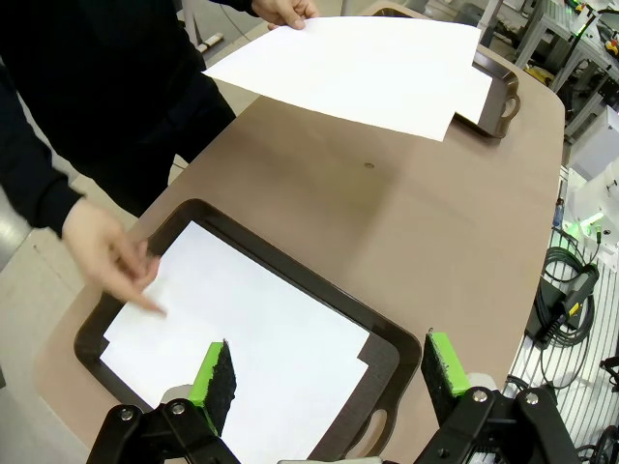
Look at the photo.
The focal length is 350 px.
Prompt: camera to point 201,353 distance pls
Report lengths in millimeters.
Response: 420 mm

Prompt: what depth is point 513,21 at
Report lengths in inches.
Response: 93.4 in

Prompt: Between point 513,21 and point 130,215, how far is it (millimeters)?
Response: 3397 mm

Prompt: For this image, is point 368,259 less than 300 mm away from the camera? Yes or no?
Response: No

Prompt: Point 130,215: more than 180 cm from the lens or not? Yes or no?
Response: No

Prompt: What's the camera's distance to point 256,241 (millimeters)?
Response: 467 mm

